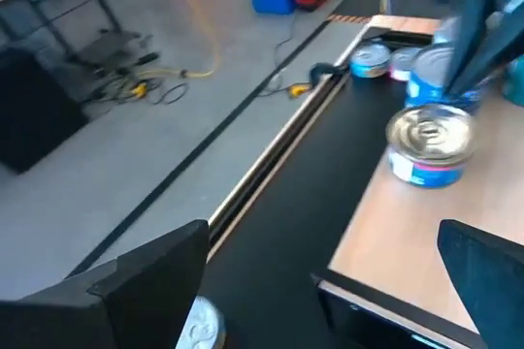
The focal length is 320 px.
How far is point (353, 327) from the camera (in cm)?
31.8
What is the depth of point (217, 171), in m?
1.723
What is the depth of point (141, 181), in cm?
178.7
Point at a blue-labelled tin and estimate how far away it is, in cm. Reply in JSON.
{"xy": [370, 57], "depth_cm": 68.3}
